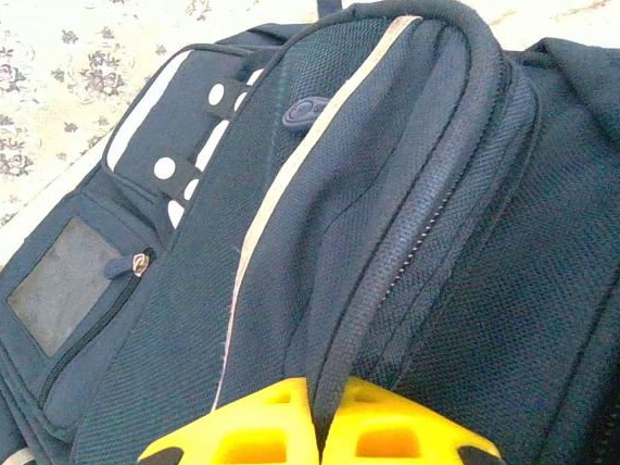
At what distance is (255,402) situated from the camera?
7.7 cm

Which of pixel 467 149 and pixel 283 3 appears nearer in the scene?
pixel 467 149

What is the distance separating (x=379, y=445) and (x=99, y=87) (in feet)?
1.416

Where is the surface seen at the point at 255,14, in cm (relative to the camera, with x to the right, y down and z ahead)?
(-5.7, -22.8, 45.0)

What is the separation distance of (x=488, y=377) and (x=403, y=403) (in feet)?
0.097

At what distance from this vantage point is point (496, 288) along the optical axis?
10.0 centimetres

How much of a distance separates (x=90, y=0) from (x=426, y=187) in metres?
0.386

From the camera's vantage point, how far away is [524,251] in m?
0.103

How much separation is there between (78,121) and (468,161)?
427 mm

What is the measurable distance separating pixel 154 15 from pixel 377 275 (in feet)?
1.361

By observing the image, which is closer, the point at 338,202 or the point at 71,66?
the point at 338,202

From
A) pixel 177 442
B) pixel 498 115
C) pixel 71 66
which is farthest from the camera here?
pixel 71 66

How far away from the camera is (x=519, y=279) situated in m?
0.101

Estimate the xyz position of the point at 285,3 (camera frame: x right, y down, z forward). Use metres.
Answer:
(-0.026, -0.237, 0.446)

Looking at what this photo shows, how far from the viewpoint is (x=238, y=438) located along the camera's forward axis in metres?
0.069

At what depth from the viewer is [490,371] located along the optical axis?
9.5 centimetres

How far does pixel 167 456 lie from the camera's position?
6.0 centimetres

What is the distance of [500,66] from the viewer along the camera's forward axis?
8.4 cm

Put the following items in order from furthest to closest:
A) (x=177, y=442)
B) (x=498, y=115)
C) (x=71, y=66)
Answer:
(x=71, y=66) > (x=498, y=115) > (x=177, y=442)

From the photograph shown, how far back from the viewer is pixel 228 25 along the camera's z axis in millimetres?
454

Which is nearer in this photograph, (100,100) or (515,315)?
(515,315)

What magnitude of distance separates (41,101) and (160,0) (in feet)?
0.458

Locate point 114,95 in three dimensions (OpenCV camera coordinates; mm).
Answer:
(-193, -135, 421)
